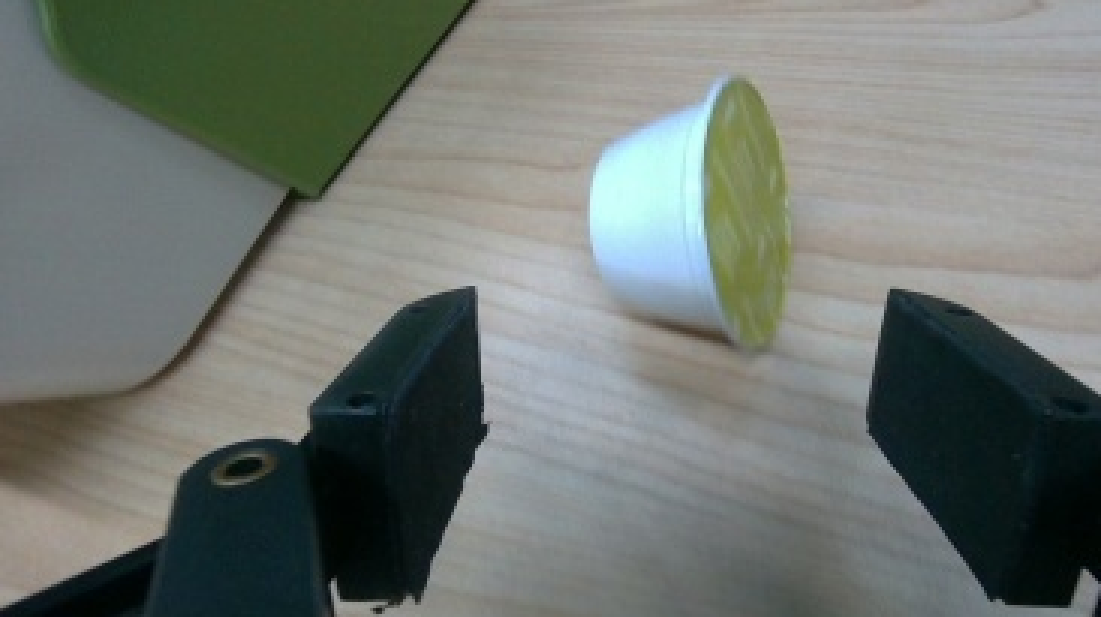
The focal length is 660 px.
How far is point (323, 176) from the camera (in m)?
0.191
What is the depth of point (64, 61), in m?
0.125
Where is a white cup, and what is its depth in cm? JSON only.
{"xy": [687, 209], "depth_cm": 11.3}
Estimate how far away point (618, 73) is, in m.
0.208
